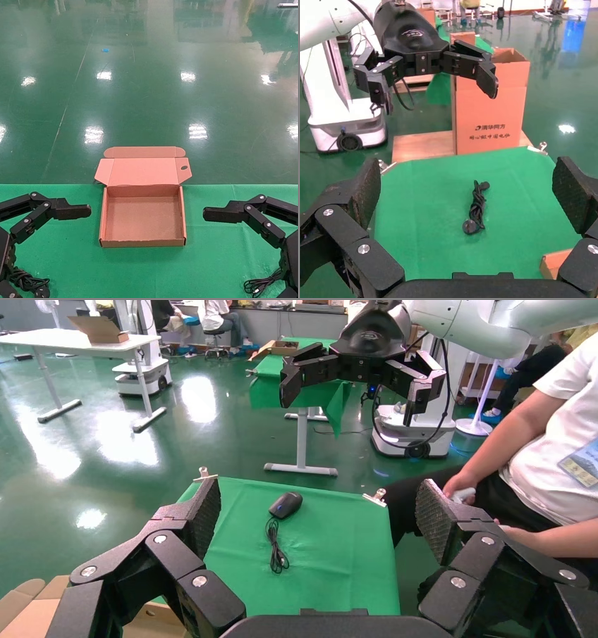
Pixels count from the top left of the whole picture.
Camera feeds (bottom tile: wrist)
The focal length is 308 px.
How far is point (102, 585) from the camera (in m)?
0.086
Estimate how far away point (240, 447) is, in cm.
263.3
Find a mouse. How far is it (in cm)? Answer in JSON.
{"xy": [286, 505], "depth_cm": 82.1}
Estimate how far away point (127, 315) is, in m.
3.272
